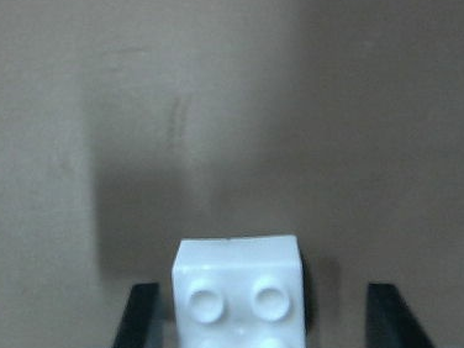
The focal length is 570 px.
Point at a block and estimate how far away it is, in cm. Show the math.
Location: (238, 285)
Edge pixels: (175, 314), (302, 309)
Apparent size = √((302 − 175)² + (314 − 309)²) = 127 px
Real size ≈ 3.3 cm
Distance from the camera = focal length × real size ÷ apparent size = 570 × 3.3 ÷ 127 = 14.8 cm
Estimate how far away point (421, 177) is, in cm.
16.0
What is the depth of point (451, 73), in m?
0.156
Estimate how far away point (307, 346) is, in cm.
16.9
